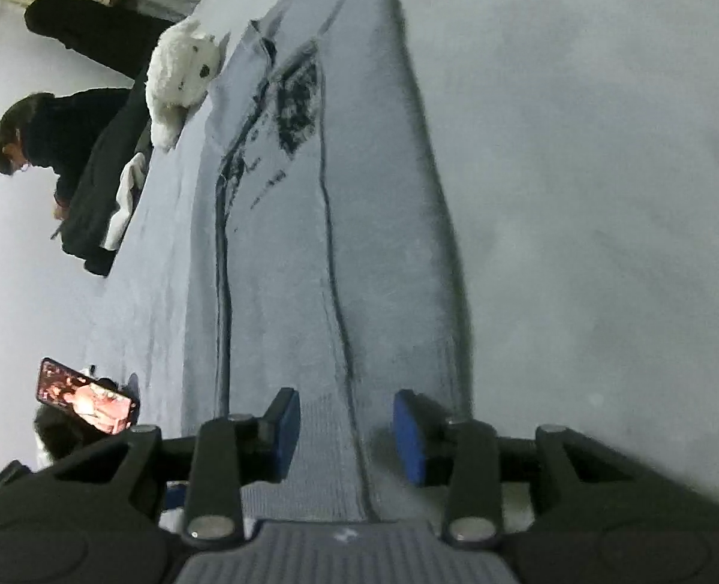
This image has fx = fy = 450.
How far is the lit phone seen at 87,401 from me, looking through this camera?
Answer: 48.6 centimeters.
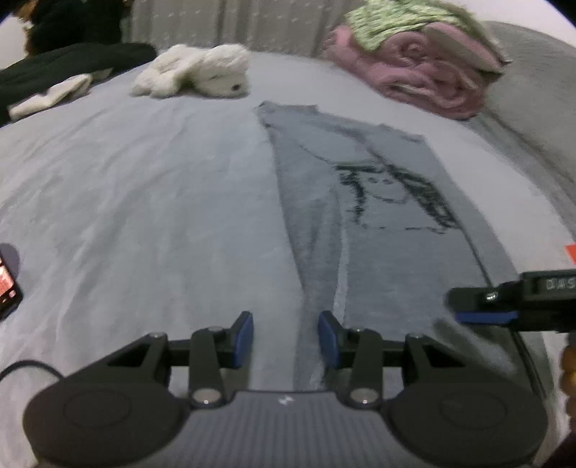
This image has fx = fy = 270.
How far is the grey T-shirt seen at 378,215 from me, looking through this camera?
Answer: 26.4 centimeters.
